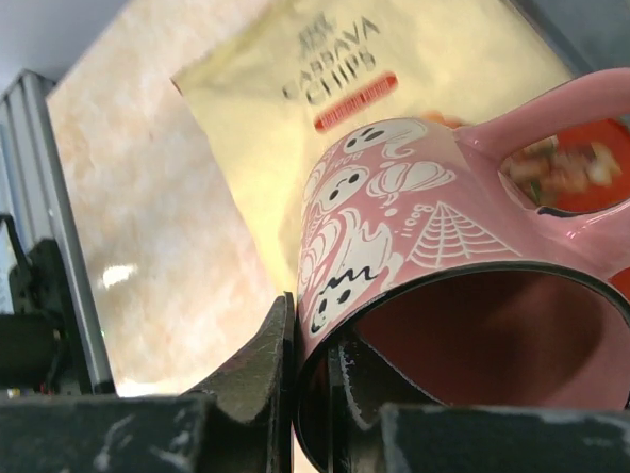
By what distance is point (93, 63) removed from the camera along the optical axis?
0.448 meters

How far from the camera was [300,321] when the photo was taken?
0.118 m

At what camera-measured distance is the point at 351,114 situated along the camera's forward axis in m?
0.251

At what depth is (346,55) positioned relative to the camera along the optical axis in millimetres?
258

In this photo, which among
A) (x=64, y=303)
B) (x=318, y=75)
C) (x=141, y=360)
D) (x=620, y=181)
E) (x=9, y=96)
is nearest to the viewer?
(x=620, y=181)

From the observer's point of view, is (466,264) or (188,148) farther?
(188,148)

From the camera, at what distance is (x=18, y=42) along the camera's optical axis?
489 mm

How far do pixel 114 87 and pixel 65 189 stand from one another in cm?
11.1

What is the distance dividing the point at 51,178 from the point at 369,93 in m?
0.352

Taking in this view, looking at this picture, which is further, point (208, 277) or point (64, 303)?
point (64, 303)

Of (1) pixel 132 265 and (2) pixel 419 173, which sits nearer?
(2) pixel 419 173

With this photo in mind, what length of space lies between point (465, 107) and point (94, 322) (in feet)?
1.104

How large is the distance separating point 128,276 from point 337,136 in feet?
0.727

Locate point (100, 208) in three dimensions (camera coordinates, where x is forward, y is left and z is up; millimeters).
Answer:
(407, 187, 25)

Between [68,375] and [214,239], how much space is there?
6.89 inches

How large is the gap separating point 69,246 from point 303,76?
11.09 inches

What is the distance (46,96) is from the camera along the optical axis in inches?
19.97

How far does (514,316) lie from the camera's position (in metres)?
0.146

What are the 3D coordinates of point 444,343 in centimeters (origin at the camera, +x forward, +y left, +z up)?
(15.3, -4.4, -3.6)

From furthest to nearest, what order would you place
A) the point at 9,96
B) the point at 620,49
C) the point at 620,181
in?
the point at 9,96 > the point at 620,49 > the point at 620,181

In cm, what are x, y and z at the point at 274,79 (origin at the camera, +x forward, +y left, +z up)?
(28.3, 2.5, 9.6)

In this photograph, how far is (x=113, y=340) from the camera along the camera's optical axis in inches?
14.61

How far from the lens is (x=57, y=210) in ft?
1.436
